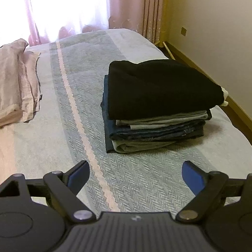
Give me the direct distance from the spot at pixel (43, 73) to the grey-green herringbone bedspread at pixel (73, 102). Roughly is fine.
31 cm.
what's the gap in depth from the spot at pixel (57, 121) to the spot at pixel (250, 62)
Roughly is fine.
47 cm.
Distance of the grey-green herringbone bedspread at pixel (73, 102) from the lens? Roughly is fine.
68 cm.
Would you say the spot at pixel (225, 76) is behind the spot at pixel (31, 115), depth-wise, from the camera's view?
Yes.
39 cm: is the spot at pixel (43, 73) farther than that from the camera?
Yes.
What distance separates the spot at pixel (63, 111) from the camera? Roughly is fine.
66 cm.
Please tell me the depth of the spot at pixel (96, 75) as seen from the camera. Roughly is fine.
78 cm.
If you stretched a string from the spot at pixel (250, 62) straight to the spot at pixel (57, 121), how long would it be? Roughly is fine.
140 cm.
